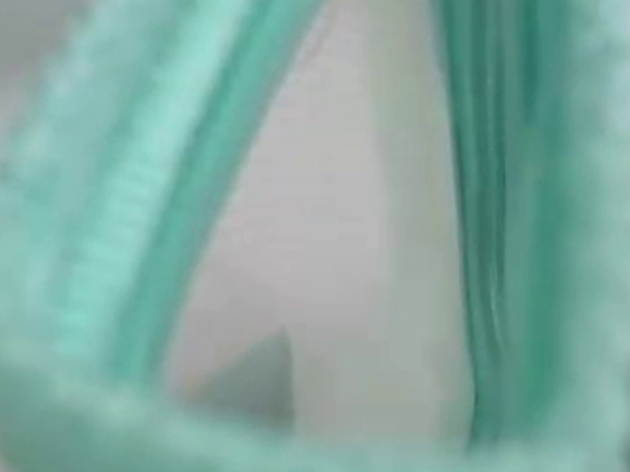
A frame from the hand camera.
### depth from camera for the point at (333, 223)
13 inches

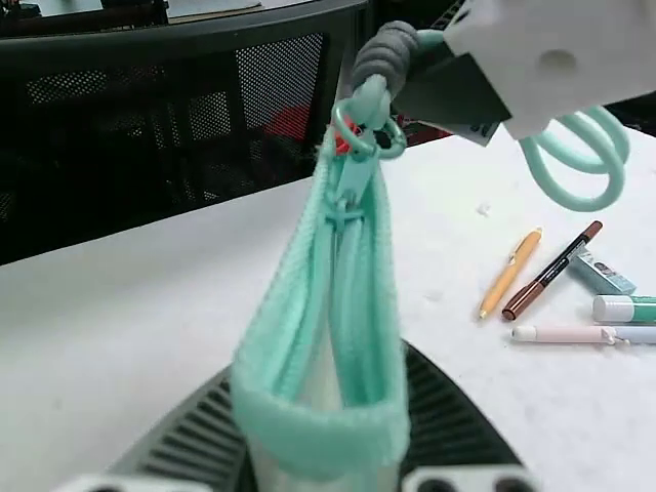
### depth from camera for the point at (259, 194)
20 inches

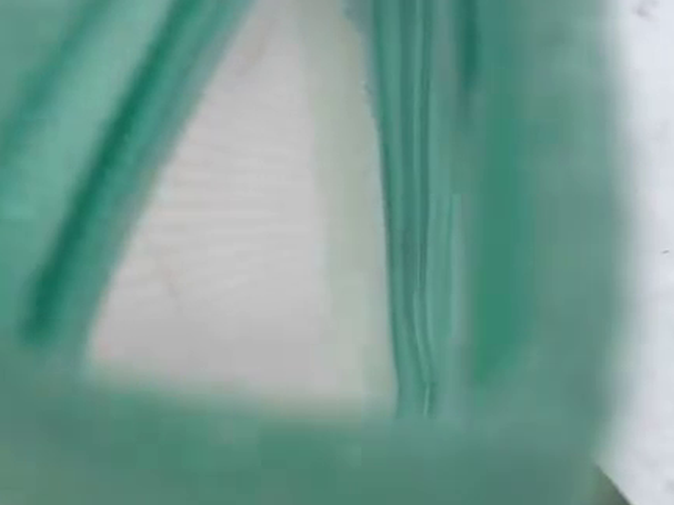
### depth from camera for the point at (215, 233)
9 inches

